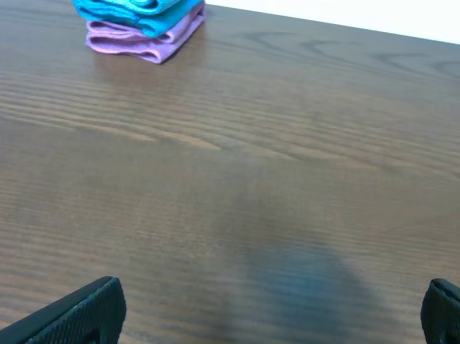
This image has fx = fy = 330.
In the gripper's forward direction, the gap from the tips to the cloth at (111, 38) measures 34.9 centimetres.
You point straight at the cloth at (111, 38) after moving 18.9 centimetres to the left and 5.6 centimetres up.
